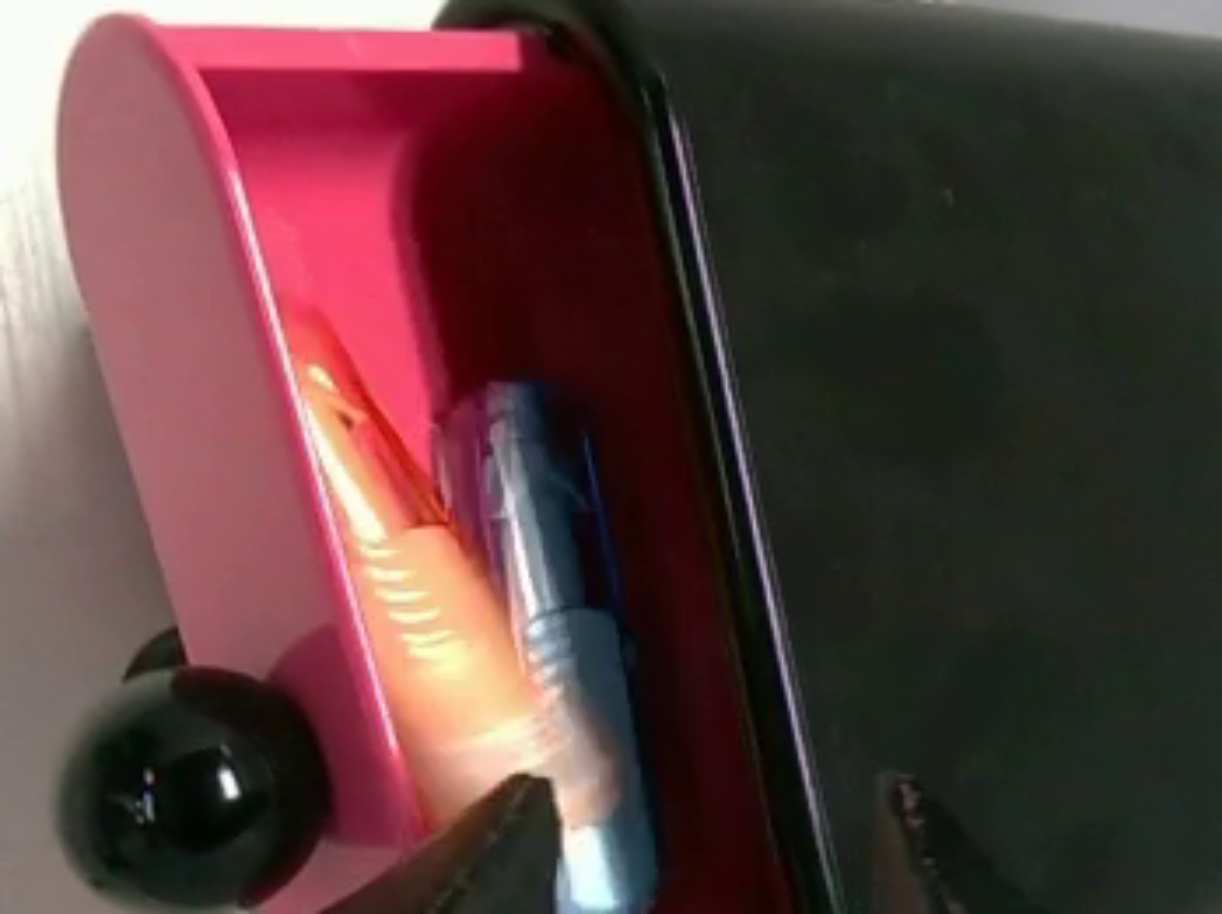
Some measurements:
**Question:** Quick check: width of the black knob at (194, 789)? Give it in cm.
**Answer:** The span of the black knob at (194, 789) from edge to edge is 2.9 cm.

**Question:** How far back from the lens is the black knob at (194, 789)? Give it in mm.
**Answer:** The distance from the camera to the black knob at (194, 789) is 153 mm.

